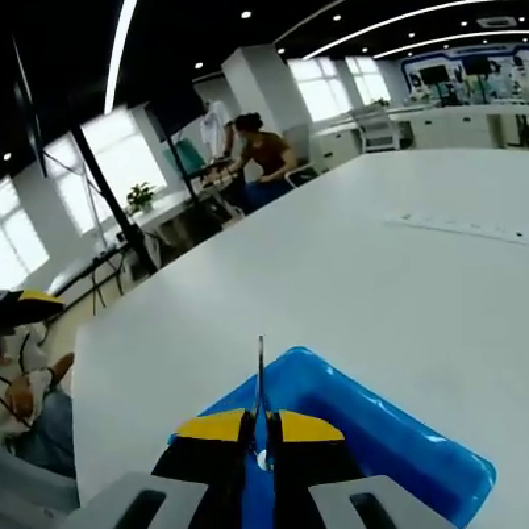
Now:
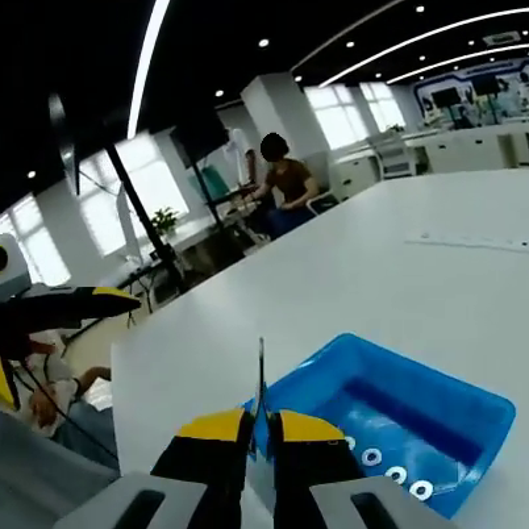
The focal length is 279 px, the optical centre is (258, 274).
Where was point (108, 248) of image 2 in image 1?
[85, 226]
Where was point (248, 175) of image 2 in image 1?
[224, 149]
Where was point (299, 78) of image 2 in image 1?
[282, 50]
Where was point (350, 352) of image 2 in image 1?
[303, 367]
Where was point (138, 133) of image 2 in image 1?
[115, 108]
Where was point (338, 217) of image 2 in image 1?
[314, 194]
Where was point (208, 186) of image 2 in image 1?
[183, 160]
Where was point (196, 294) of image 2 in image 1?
[165, 276]
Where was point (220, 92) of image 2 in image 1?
[200, 64]
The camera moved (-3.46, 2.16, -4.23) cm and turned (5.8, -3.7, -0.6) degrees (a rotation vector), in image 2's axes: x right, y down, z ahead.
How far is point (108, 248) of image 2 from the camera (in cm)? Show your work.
Same point in image 1: (85, 226)
Lens distortion: too large to triangulate
Depth by eye ≈ 378.1 cm
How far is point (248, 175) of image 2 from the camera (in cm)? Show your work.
Same point in image 1: (224, 149)
Lens distortion: too large to triangulate
Depth by eye ≈ 241.2 cm
